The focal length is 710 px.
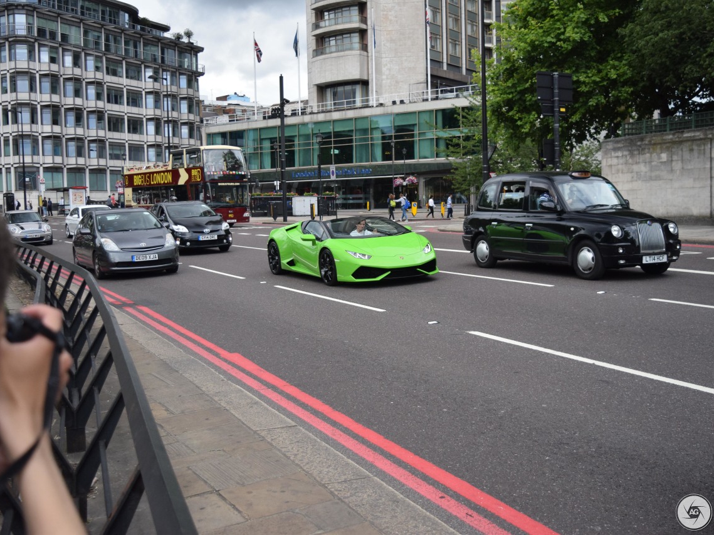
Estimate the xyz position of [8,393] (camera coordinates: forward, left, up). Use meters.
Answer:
(0.90, 0.44, -0.16)

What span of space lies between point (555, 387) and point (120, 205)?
57.3 metres

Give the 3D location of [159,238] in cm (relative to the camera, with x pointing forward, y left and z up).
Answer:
(1666, 460, 68)

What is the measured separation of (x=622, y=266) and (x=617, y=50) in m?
19.2

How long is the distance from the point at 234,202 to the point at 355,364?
31.9 meters

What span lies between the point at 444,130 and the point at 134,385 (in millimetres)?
58940

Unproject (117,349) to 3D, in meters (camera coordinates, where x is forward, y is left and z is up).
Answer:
(2.99, 1.00, -0.34)

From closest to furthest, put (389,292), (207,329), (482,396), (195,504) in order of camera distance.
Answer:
(195,504) → (482,396) → (207,329) → (389,292)

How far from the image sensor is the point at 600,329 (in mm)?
8474

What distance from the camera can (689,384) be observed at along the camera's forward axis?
19.8 ft

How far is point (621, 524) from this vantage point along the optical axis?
12.1ft

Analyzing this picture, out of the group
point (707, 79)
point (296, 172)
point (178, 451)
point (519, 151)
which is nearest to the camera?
point (178, 451)

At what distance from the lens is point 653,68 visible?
81.7 feet

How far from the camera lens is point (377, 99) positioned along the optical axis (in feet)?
220

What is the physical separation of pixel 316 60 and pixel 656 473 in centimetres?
7072

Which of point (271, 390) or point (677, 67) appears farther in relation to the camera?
point (677, 67)

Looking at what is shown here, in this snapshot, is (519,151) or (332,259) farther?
(519,151)

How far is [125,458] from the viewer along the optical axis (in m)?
2.57

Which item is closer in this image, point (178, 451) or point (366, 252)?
point (178, 451)

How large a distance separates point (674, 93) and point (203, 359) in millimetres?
25183

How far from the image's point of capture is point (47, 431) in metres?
1.04

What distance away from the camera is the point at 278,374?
709cm

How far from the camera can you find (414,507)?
3.82 metres
